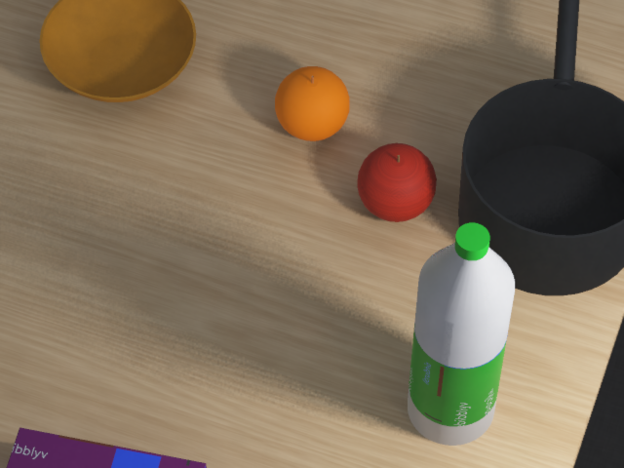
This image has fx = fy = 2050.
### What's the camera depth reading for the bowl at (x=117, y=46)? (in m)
2.31 metres

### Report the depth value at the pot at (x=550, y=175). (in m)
2.21 metres

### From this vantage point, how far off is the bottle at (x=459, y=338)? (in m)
1.86 metres

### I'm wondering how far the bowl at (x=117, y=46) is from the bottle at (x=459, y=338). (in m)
0.65 metres

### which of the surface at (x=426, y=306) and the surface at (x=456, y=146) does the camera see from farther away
the surface at (x=456, y=146)

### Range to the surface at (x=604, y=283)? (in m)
2.14 metres

